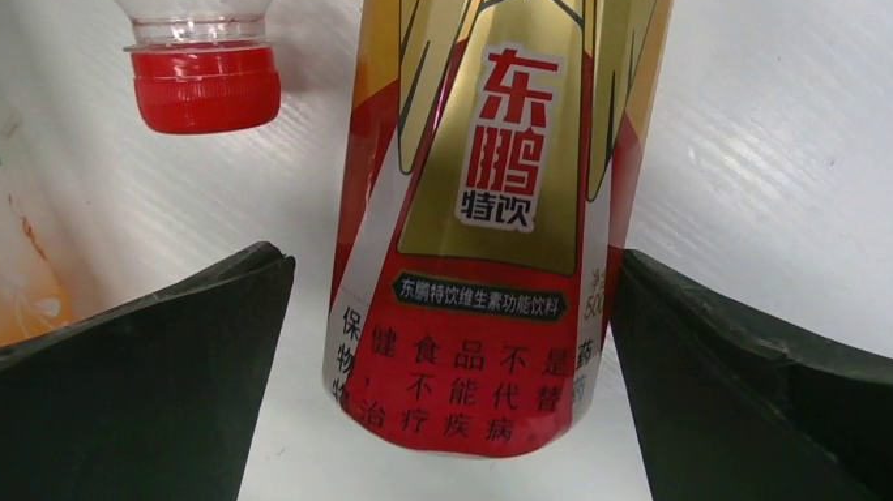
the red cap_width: 0.7 inches
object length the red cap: 1.2 inches
